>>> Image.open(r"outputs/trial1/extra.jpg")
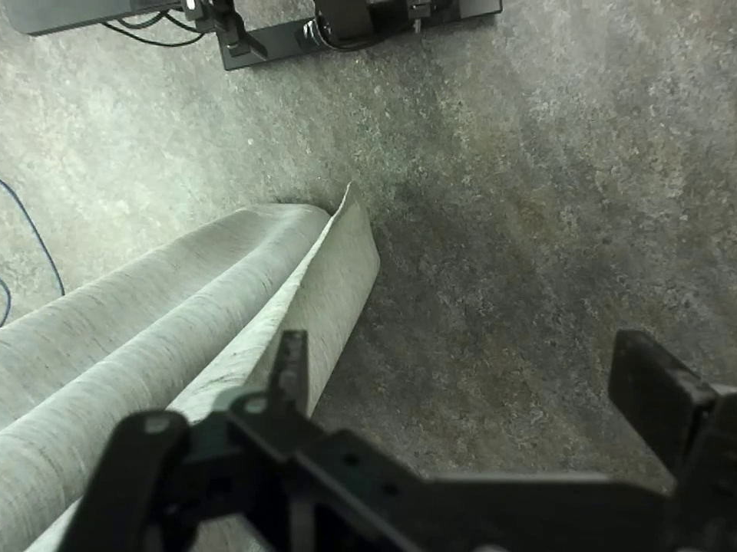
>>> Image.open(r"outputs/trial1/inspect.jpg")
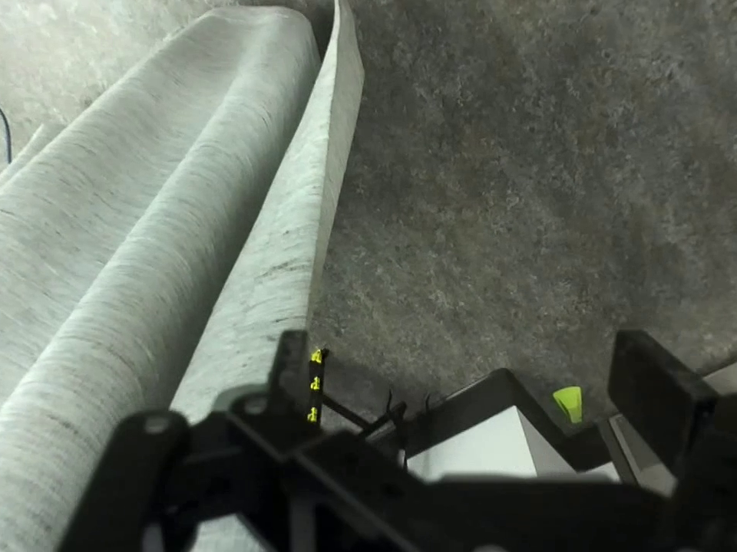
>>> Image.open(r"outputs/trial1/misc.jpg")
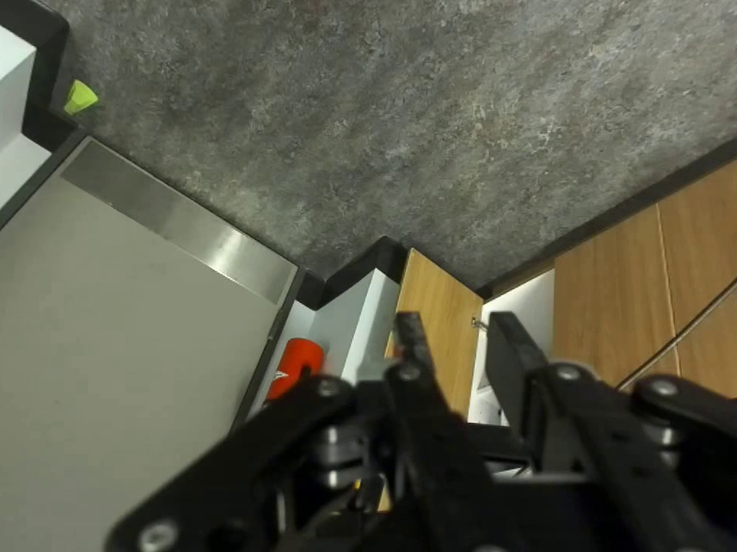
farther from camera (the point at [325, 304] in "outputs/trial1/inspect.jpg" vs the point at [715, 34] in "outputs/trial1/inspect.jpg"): the point at [325, 304] in "outputs/trial1/inspect.jpg"
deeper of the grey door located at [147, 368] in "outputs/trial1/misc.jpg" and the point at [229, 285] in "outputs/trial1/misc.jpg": the point at [229, 285] in "outputs/trial1/misc.jpg"
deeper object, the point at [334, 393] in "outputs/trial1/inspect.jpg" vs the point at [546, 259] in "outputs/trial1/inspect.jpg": the point at [334, 393] in "outputs/trial1/inspect.jpg"
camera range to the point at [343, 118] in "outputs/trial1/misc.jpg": 1.69 m
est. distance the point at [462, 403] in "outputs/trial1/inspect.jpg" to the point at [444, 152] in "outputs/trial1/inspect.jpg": 0.85 m
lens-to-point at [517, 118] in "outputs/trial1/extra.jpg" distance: 1.29 m
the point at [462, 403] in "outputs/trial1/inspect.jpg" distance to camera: 1.83 m
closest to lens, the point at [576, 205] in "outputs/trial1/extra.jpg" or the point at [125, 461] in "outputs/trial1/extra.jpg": the point at [125, 461] in "outputs/trial1/extra.jpg"
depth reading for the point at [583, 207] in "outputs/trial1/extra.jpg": 1.33 m
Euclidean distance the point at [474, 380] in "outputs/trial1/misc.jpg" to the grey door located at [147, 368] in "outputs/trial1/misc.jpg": 1.09 m
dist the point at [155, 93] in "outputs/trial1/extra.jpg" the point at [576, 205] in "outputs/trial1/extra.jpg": 1.04 m
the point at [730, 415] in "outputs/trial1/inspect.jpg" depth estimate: 0.11 m
